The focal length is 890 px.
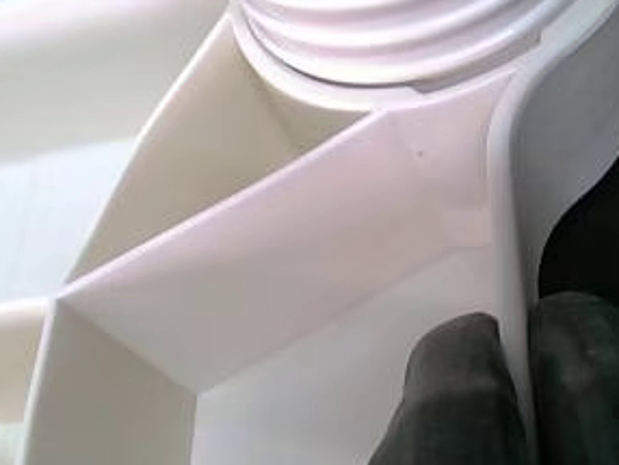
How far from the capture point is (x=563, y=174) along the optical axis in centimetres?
13.4

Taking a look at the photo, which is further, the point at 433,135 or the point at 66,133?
the point at 66,133

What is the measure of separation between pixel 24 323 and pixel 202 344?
2.6cm

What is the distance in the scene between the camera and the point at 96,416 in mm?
133

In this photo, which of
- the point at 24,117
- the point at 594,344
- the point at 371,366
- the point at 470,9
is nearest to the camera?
the point at 594,344

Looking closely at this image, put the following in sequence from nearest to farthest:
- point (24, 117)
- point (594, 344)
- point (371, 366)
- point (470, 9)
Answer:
point (594, 344) → point (470, 9) → point (371, 366) → point (24, 117)

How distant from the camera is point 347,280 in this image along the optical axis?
0.14 m

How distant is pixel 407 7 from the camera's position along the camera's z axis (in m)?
0.11

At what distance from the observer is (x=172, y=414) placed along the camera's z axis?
0.485ft

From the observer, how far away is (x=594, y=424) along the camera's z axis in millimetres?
63

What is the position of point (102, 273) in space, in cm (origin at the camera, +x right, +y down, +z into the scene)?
(-2.8, 0.6, 13.0)

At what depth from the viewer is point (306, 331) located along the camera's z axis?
14.7 cm

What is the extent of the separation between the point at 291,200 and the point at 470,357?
5.3 centimetres

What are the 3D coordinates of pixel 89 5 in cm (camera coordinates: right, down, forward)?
(-4.2, -4.5, 18.7)

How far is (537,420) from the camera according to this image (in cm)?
7.4

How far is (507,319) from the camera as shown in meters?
0.09

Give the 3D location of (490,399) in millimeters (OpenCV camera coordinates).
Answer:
(14, 13, 69)

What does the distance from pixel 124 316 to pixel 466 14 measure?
0.07 metres

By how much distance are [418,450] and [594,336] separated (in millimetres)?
20

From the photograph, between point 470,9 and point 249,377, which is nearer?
point 470,9

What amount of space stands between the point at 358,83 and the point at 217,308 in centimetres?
4.2

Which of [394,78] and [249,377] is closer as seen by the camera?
[394,78]
